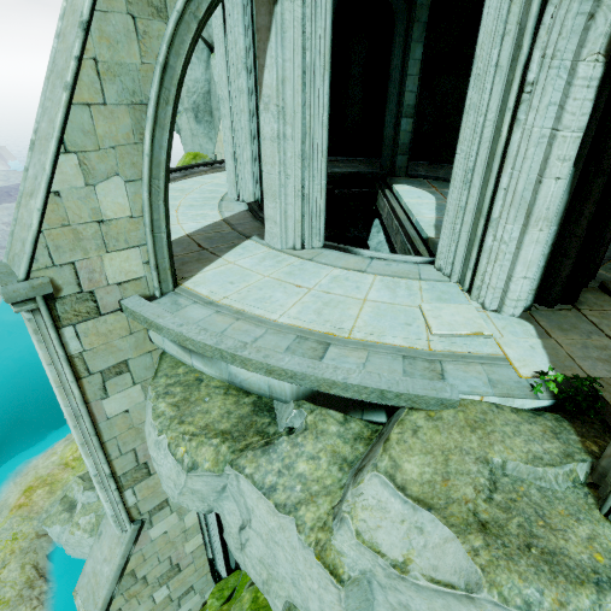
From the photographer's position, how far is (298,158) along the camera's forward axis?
259 inches

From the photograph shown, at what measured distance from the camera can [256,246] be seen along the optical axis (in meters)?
7.53

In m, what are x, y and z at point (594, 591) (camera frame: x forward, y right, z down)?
(2.31, 1.89, 1.87)

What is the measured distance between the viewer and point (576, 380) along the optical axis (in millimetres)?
3883

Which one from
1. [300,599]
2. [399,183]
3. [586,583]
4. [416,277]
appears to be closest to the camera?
[586,583]

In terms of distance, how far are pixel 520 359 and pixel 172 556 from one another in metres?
8.01

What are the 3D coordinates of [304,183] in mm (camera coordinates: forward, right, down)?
(6866, 4, -2128)

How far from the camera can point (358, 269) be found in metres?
6.66

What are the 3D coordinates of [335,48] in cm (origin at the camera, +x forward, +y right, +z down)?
(1482, 120, -967)

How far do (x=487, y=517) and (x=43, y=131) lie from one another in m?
5.89

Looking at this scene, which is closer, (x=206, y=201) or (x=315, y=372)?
(x=315, y=372)

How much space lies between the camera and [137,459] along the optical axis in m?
6.64

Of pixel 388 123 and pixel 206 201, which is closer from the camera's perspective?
pixel 206 201

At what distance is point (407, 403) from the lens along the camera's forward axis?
3.85 meters

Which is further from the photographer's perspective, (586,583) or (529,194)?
(529,194)

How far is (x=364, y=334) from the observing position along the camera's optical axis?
192 inches

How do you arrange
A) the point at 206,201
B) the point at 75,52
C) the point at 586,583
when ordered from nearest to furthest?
the point at 586,583, the point at 75,52, the point at 206,201

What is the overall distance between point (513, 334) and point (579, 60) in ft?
10.2

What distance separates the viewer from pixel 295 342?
15.5 ft

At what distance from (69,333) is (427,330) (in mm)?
4603

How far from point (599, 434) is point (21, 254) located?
21.1 ft

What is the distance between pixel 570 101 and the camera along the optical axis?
4.00m

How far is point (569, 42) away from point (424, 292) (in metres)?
3.37
